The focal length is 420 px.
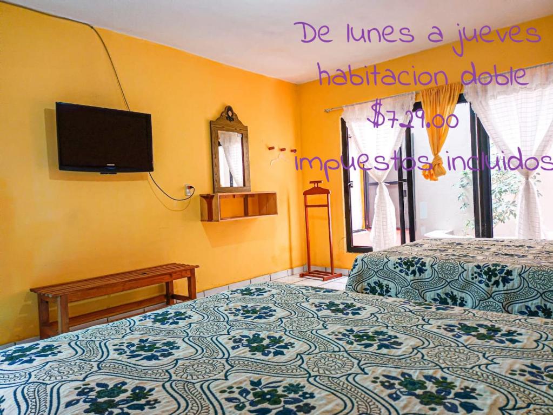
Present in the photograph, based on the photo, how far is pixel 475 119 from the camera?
168 inches

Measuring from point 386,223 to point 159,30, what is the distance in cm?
308

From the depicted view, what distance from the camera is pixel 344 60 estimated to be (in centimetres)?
468

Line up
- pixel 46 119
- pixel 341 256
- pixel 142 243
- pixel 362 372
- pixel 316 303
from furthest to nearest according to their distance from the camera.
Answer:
pixel 341 256, pixel 142 243, pixel 46 119, pixel 316 303, pixel 362 372

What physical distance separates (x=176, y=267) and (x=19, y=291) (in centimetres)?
120

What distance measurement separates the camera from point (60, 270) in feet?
10.6

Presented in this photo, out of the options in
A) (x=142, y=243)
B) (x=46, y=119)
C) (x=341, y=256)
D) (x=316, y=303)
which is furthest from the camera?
(x=341, y=256)

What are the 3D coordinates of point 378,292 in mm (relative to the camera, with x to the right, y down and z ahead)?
(662, 556, 2705)

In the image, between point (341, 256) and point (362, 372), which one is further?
point (341, 256)

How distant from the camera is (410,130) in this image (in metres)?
4.69

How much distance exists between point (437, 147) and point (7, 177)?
12.8 feet

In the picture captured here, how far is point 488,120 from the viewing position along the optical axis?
159 inches

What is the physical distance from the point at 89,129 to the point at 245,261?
7.32 ft

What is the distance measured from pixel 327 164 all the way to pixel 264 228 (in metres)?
1.19

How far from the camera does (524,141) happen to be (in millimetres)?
3891

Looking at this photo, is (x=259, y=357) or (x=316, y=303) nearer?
(x=259, y=357)

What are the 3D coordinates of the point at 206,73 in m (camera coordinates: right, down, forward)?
(-0.74, -1.41, 4.39)

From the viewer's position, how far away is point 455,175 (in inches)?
175

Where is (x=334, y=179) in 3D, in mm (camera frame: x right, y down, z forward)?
(747, -359, 5316)

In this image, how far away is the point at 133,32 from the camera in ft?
12.0

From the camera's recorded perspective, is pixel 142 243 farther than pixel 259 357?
Yes

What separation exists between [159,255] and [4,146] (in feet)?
5.04

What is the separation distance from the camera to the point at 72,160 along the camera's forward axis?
318 cm
